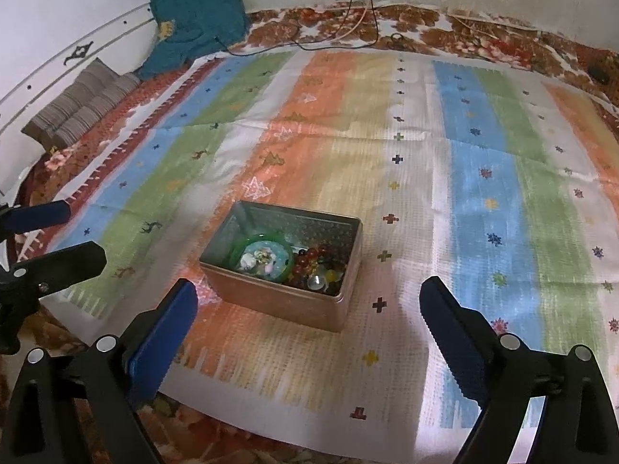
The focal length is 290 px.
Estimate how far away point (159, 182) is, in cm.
44.7
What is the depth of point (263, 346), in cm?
25.5
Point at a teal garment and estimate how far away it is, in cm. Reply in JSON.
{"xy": [204, 12], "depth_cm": 91.3}
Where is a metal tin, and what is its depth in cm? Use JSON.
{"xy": [304, 307], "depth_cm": 24.2}
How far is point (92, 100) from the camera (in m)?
0.670
